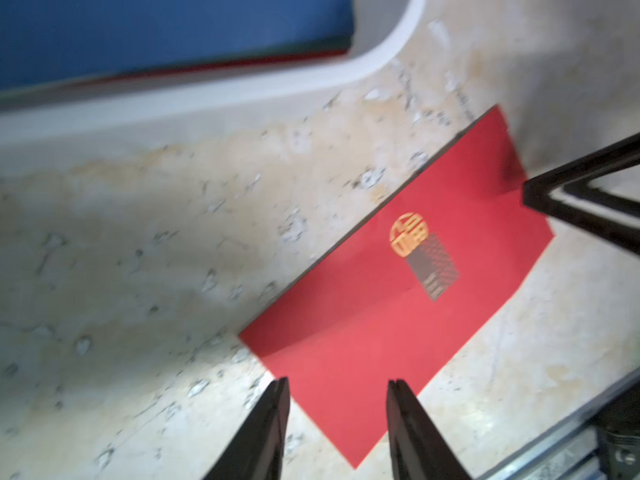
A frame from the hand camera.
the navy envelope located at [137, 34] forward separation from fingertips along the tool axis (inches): 2.5
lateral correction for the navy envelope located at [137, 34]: left
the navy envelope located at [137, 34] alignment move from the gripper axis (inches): 3.1 left and 4.3 up
